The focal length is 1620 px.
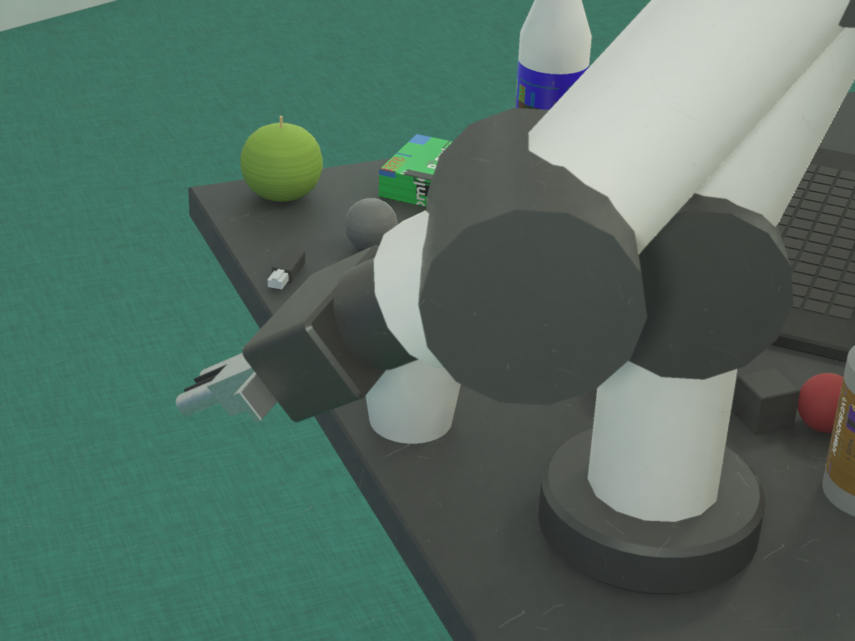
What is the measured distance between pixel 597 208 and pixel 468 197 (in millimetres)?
59

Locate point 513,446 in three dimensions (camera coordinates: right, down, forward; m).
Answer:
(0.057, 0.085, 1.084)

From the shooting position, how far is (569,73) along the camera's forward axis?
1.350 m

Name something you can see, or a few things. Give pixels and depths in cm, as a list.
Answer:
- ball [369, 222]: 128.4 cm

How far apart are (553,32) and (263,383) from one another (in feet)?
1.847

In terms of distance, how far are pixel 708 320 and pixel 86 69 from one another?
324.6 cm

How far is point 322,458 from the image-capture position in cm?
257.2

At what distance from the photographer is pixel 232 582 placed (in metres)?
2.307

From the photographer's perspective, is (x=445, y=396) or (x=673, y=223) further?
(x=445, y=396)

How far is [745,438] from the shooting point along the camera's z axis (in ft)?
3.615

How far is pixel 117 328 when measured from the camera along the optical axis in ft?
9.478

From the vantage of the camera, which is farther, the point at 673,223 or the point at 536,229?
the point at 673,223

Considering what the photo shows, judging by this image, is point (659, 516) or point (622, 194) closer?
point (622, 194)

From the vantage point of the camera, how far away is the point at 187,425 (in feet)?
8.655

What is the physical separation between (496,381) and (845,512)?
370 millimetres

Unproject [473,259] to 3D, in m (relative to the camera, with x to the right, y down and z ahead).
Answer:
(0.021, -0.028, 0.730)

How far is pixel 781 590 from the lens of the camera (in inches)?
38.03

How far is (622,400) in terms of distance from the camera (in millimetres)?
934
